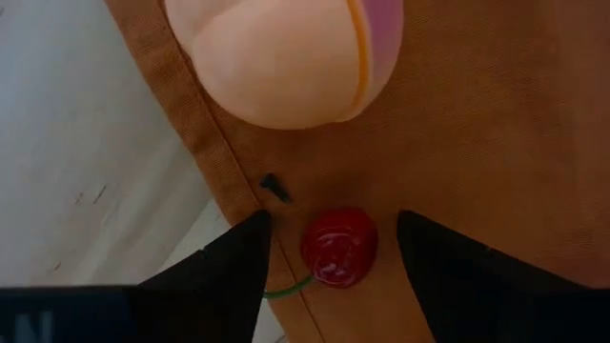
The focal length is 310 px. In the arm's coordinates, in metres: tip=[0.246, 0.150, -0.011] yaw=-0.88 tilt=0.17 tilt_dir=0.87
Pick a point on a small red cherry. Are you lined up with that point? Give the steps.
Small red cherry: at (339, 247)
Where the gripper would land: (335, 228)
Error right in the picture ≈ 0.000 m
Error up in the picture ≈ -0.001 m
Picture right, in the arm's axes = (cos(yaw), sin(yaw)) = (cos(-0.88), sin(-0.88)) = (0.637, -0.771)
Picture up, in the arm's axes = (-sin(yaw), cos(yaw)) = (0.771, 0.637)
Move = error right × picture right + error up × picture up = 0.000 × (0.637, -0.771) + (-0.001) × (0.771, 0.637) = (-0.001, -0.001) m
Target = tip + move = (0.246, 0.150) + (-0.001, -0.001) = (0.245, 0.149) m
Distance to move = √((-0.001)² + (-0.001)²) = 0.001 m
Lined up (within 0.02 m)? 0.001 < 0.02, so yes
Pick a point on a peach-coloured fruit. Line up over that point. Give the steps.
Peach-coloured fruit: at (285, 57)
Where the gripper would land: (335, 228)
Error right in the picture ≈ -0.013 m
Error up in the picture ≈ 0.050 m
Picture right, in the arm's axes = (cos(yaw), sin(yaw)) = (cos(-0.88), sin(-0.88)) = (0.637, -0.771)
Picture up, in the arm's axes = (-sin(yaw), cos(yaw)) = (0.771, 0.637)
Move = error right × picture right + error up × picture up = -0.013 × (0.637, -0.771) + 0.050 × (0.771, 0.637) = (0.030, 0.042) m
Target = tip + move = (0.246, 0.150) + (0.030, 0.042) = (0.276, 0.192) m
Distance to move = √(0.030² + 0.042²) = 0.052 m
Already lined up (within 0.02 m)? 0.052 ≥ 0.02, so no
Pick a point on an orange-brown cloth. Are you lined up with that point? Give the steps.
Orange-brown cloth: at (477, 143)
Where the gripper would land: (335, 228)
Error right in the picture ≈ 0.045 m
Error up in the picture ≈ 0.030 m
Picture right, in the arm's axes = (cos(yaw), sin(yaw)) = (cos(-0.88), sin(-0.88)) = (0.637, -0.771)
Picture up, in the arm's axes = (-sin(yaw), cos(yaw)) = (0.771, 0.637)
Move = error right × picture right + error up × picture up = 0.045 × (0.637, -0.771) + 0.030 × (0.771, 0.637) = (0.052, -0.016) m
Target = tip + move = (0.246, 0.150) + (0.052, -0.016) = (0.298, 0.134) m
Distance to move = √(0.052² + (-0.016)²) = 0.054 m
Lined up (within 0.02 m)? 0.054 ≥ 0.02, so no
